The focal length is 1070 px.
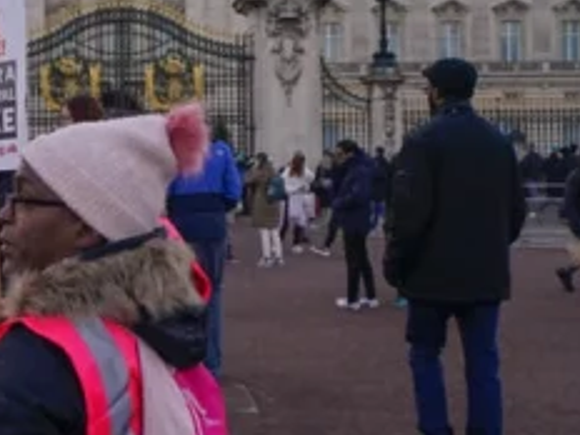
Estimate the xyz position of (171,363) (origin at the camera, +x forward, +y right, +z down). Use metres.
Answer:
(2.04, -0.23, 0.28)

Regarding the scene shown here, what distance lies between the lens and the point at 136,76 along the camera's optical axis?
78.7ft

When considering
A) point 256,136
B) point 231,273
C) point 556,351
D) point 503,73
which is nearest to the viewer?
point 556,351

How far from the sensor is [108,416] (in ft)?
6.24

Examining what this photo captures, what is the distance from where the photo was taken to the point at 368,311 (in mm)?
11797

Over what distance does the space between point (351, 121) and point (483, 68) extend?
31.7m

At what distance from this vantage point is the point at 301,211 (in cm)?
1905

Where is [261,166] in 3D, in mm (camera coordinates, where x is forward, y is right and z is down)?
(16805, -468, -805)

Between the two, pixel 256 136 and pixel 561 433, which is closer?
pixel 561 433

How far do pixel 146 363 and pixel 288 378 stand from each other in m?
6.33

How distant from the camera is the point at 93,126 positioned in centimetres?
210

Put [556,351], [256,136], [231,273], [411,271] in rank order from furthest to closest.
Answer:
1. [256,136]
2. [231,273]
3. [556,351]
4. [411,271]

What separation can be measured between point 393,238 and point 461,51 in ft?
171

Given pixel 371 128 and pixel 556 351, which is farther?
pixel 371 128

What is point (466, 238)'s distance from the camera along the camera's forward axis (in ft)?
18.4

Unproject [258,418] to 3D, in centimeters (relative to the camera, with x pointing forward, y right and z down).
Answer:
(704, -22, 129)

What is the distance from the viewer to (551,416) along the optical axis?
289 inches

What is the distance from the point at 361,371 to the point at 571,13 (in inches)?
2081

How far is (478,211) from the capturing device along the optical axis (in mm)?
5637

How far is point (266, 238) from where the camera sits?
16767 millimetres

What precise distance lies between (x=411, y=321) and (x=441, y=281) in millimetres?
348

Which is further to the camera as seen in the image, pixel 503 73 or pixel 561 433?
pixel 503 73

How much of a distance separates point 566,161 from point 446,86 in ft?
75.8
